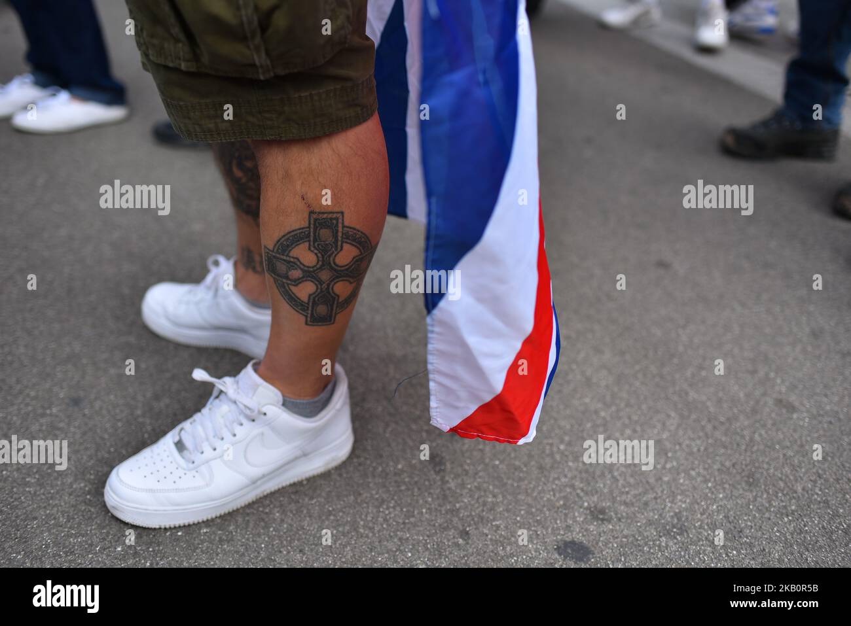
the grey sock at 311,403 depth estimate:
1039 millimetres
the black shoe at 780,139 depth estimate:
1917 millimetres
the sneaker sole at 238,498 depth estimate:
1031 millimetres
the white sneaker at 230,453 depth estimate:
1020 millimetres
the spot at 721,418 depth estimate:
1198 millimetres
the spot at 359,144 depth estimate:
896 millimetres
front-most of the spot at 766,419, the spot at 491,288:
the spot at 491,288
